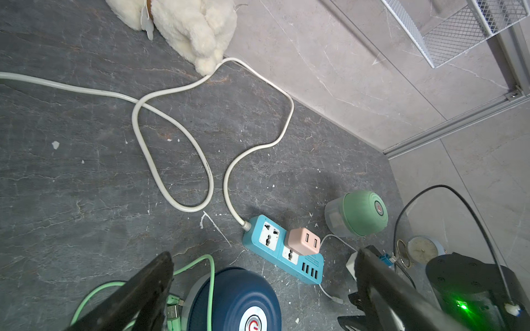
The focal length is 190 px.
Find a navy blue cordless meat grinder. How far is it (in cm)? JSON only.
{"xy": [238, 301], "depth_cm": 16.9}
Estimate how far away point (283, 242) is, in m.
0.320
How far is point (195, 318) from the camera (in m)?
0.182
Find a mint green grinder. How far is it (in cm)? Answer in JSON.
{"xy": [364, 213], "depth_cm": 36.9}
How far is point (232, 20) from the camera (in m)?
0.374
